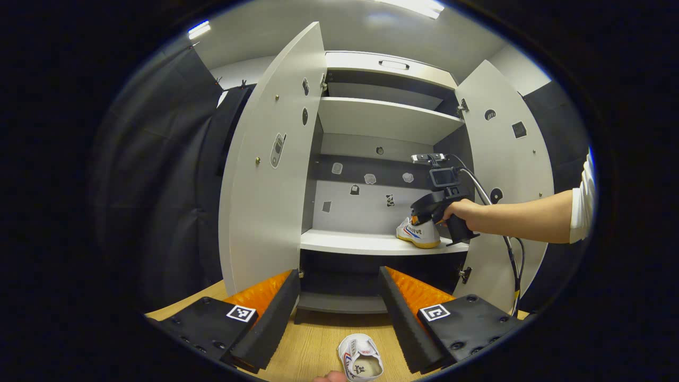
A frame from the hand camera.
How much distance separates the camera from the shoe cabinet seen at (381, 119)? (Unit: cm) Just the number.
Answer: 51.7
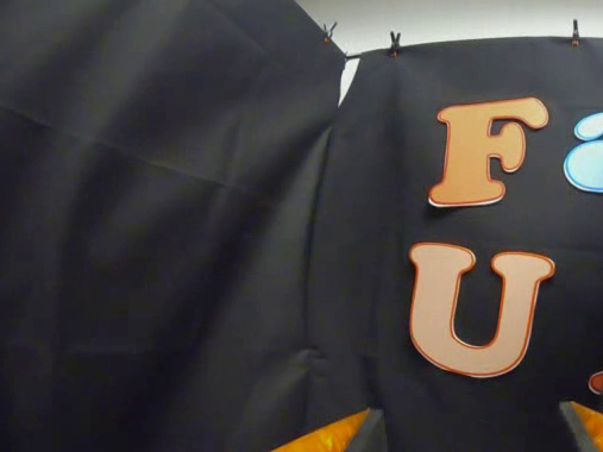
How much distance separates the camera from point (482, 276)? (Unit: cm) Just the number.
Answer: 74.5
